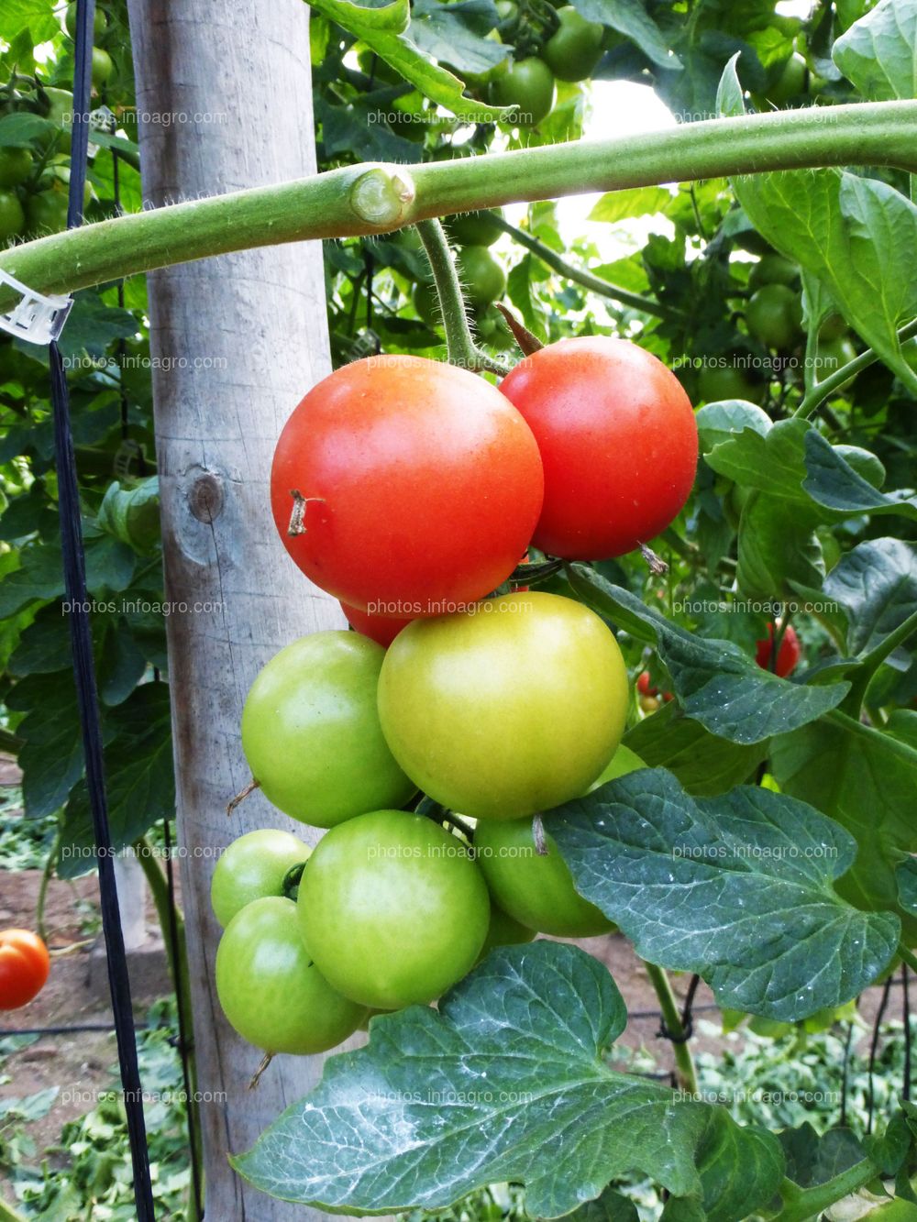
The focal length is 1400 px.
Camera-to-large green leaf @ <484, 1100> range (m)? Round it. That's 0.35 m.
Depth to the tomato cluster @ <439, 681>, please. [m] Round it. I'd say 0.34 m.
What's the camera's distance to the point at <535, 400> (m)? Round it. Looks like 0.37 m.
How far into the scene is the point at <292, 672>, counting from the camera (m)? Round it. Maybe 0.38 m.
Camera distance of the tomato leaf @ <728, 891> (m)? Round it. The camera is 0.38 m from the tomato leaf @ <728, 891>.
